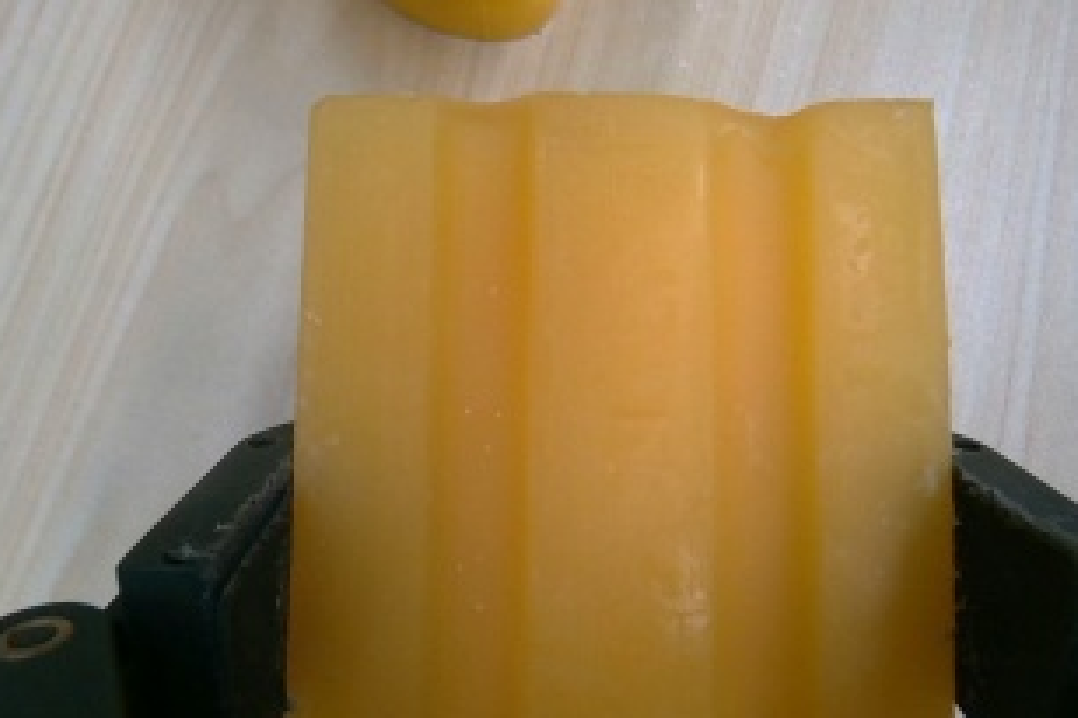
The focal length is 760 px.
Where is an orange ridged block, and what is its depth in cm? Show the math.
Pixel: (617, 471)
Opposite edges: (295, 465), (950, 465)
Apparent span = 950 - 295 = 655 px
True span ~ 6.7 cm
Depth = focal length * true span / apparent span = 760 * 6.7 / 655 = 7.8 cm
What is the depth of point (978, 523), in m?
0.076
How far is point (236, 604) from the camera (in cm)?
6.8
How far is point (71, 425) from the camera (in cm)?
15.9
